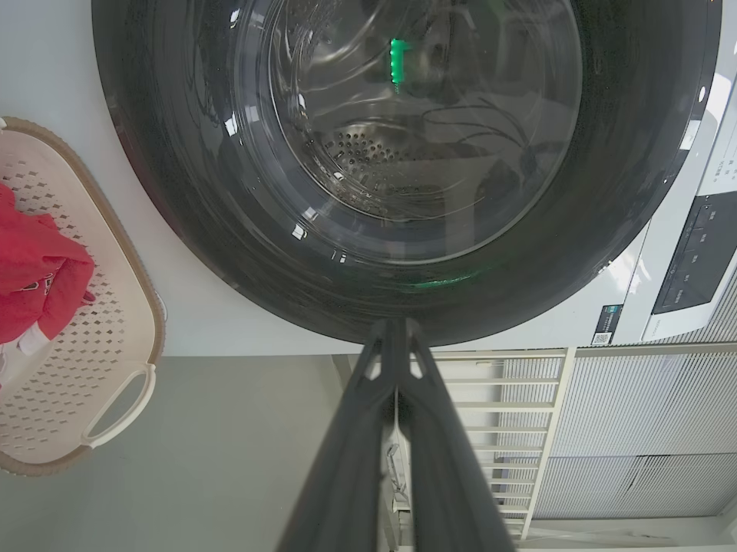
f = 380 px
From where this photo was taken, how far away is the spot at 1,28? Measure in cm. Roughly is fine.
35
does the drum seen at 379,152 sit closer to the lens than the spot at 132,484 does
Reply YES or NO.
YES
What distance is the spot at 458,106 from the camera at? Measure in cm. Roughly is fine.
36
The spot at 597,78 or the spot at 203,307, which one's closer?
spot at 597,78
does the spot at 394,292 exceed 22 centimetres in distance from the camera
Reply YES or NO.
YES
